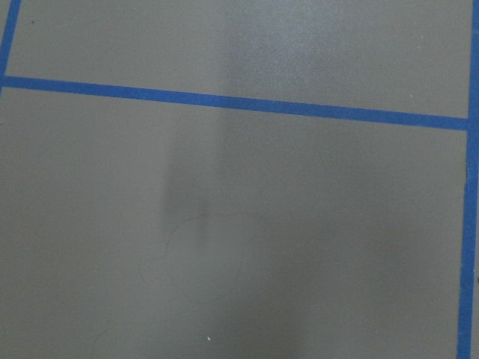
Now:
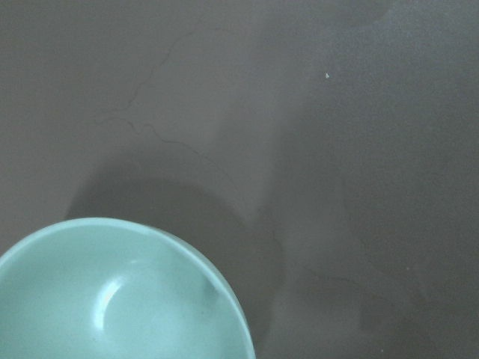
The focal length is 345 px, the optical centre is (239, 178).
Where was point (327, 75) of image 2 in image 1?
[208, 339]
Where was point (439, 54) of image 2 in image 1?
[276, 304]
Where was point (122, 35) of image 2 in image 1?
[54, 346]
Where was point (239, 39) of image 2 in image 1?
[140, 328]
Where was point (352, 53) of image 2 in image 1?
[220, 318]
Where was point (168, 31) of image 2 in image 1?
[87, 335]
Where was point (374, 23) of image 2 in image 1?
[228, 294]
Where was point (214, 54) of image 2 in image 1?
[126, 344]
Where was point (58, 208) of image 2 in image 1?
out of view
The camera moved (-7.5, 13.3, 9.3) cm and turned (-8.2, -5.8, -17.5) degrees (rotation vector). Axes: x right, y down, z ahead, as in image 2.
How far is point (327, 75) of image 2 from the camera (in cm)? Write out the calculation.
Match in image 1: (208, 339)
Lens distortion: small
Without the rotation = (208, 339) rotated by (8.2, 5.8, 17.5) degrees = (206, 271)
Shift in y = 271 - 75 = 196 px
Pixels from centre = 271 - 178 = 93 px
Depth = (focal length · move down - pixels from centre · move ahead) / shift = (345 · 13.3 - 93 · 9.3) / 196 = (4588.5 - 864.9) / 196 = 3723.6 / 196 = 19.0 cm
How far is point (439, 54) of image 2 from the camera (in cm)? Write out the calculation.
Match in image 1: (276, 304)
Lens distortion: small
Without the rotation = (276, 304) rotated by (8.2, 5.8, 17.5) degrees = (278, 262)
Shift in y = 262 - 54 = 208 px
Pixels from centre = 262 - 178 = 84 px
Depth = (focal length · move down - pixels from centre · move ahead) / shift = (345 · 13.3 - 84 · 9.3) / 208 = (4588.5 - 781.2) / 208 = 3807.3 / 208 = 18.3 cm
